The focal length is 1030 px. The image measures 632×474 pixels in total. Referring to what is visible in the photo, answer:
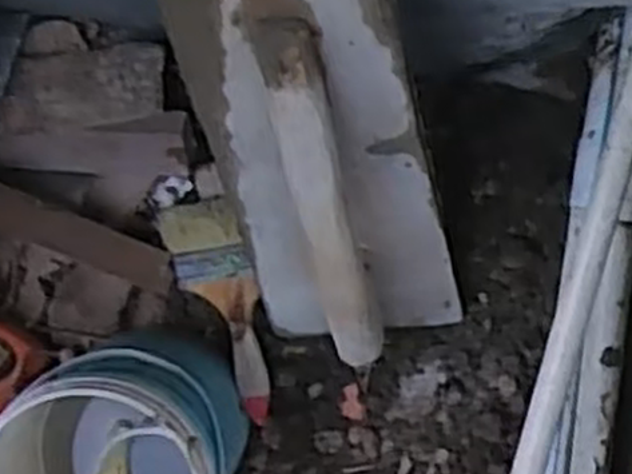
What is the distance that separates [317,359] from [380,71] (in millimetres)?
381

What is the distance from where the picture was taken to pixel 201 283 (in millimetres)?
904

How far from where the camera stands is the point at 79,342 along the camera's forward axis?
965 millimetres

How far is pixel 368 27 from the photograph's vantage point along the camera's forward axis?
58.9 cm

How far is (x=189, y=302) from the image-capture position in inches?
36.79

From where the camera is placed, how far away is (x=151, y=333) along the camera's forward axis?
963mm

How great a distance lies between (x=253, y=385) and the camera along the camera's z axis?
906 millimetres

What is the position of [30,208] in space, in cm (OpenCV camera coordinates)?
(-23.7, -2.4, 88.3)

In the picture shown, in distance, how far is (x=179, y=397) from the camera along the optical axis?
0.81 metres

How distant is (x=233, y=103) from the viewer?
2.136 feet

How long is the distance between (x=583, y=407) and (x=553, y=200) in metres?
0.19

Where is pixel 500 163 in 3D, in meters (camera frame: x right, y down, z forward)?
(0.165, -0.066, 0.906)

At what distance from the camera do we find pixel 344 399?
3.081ft

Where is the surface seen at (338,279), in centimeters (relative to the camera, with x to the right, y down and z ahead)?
(1.7, 3.0, 73.1)

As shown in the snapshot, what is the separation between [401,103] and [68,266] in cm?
43.6
